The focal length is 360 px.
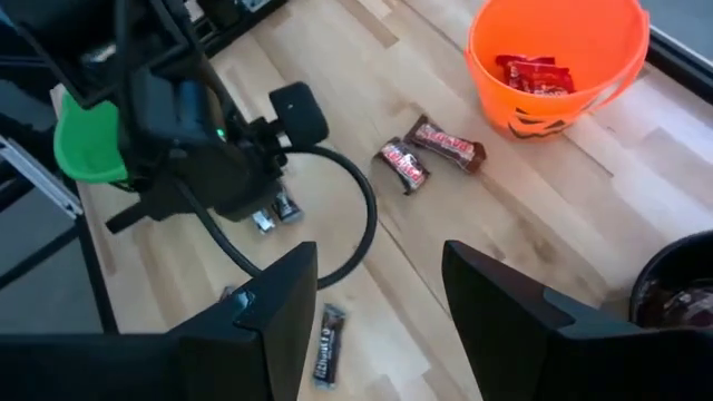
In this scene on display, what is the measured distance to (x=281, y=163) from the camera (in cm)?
35.5

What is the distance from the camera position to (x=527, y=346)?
0.219 ft

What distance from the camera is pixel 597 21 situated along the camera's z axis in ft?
1.166

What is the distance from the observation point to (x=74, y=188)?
58.0 cm

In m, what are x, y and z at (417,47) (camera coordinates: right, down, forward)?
(0.086, -0.211, 0.503)

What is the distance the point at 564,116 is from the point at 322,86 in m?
0.316

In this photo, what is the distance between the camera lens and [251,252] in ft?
1.518

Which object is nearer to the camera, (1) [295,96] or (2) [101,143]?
(1) [295,96]

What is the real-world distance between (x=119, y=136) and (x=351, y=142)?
31.5 cm

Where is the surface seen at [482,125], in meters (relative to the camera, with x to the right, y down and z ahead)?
(0.155, -0.090, 0.440)

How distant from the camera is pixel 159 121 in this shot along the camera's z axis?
194mm

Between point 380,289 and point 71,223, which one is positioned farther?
point 71,223

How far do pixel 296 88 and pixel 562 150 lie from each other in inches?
11.80

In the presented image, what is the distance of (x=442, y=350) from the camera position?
1.219ft

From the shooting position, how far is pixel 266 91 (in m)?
0.544

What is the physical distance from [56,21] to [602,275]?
1.543 feet

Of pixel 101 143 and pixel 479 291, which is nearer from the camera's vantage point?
pixel 479 291
